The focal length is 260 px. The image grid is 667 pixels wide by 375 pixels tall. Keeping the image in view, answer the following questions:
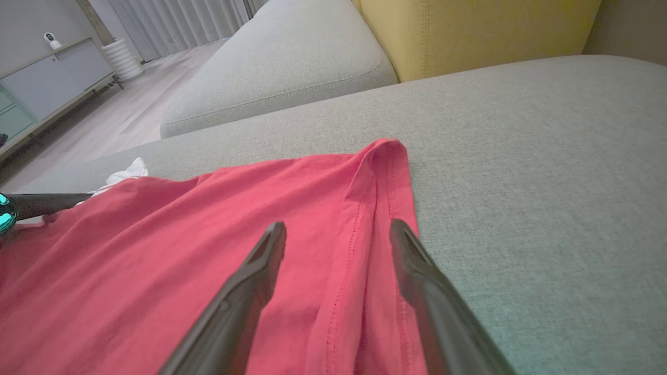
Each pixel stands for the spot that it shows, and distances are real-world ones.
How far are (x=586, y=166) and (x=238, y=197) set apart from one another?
0.888 ft

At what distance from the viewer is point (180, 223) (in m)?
0.219

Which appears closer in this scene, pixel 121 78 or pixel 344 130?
pixel 344 130

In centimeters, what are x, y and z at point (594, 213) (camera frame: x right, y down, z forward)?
(16.3, 0.3, 15.4)

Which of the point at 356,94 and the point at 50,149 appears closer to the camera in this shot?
the point at 356,94

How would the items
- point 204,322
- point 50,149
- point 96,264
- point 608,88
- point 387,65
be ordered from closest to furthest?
point 204,322
point 96,264
point 608,88
point 387,65
point 50,149

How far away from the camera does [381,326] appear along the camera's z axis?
129 millimetres

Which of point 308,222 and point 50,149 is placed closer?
point 308,222

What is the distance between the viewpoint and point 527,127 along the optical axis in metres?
0.219

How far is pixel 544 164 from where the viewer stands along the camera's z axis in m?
0.187

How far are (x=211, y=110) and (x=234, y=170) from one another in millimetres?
397

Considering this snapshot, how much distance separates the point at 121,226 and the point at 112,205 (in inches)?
0.83

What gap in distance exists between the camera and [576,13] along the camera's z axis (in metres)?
0.378

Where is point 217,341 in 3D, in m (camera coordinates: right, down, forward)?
(-0.028, 0.032, 0.060)

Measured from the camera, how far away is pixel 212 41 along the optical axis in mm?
3187

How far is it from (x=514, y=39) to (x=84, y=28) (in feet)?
12.435

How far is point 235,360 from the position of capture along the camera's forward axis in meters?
0.062

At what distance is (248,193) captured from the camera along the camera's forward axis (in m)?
0.226

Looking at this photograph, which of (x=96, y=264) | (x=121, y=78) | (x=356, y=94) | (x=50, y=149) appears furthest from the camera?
(x=121, y=78)

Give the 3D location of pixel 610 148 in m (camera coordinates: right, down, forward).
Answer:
(0.212, -0.046, 0.186)

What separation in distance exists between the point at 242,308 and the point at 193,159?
0.291 meters

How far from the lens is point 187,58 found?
281.4 centimetres

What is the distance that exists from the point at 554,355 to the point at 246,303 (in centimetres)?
14.2
